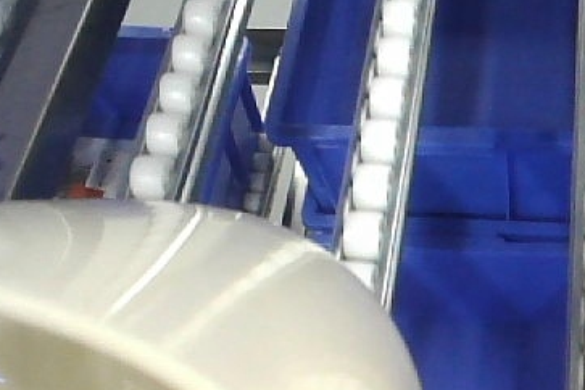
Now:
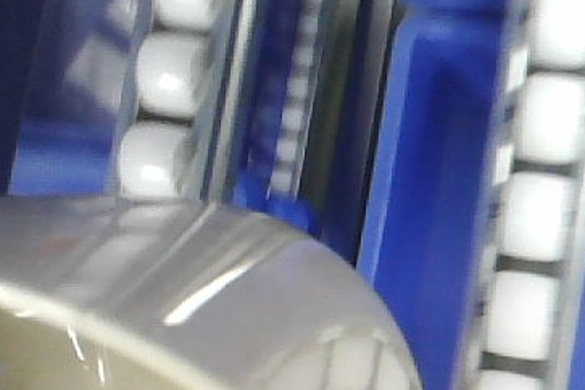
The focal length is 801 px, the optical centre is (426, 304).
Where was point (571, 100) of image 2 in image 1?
[371, 173]
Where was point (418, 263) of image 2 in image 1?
out of view
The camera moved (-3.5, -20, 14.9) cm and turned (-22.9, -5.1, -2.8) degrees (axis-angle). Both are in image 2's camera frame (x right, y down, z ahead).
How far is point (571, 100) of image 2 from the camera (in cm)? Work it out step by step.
Same point in image 1: (371, 173)
Lens distortion: small
Corrected for the turn = (371, 173) rotated by (22.9, 5.1, 2.8) degrees = (457, -201)
Parallax in y = -201 − 100 = -301 px
Pixels from centre = -201 − 304 = -505 px
Depth = (focal length × move down − pixels from centre × move ahead) / parallax = (801 × (-20) − (-505) × 14.9) / (-301) = (-16020 − (-7524.5)) / (-301) = -8495.5 / (-301) = 28.2 cm
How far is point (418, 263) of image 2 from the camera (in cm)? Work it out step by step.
Same point in image 1: out of view, so can't triangulate
Depth by eye ≈ 80.1 cm
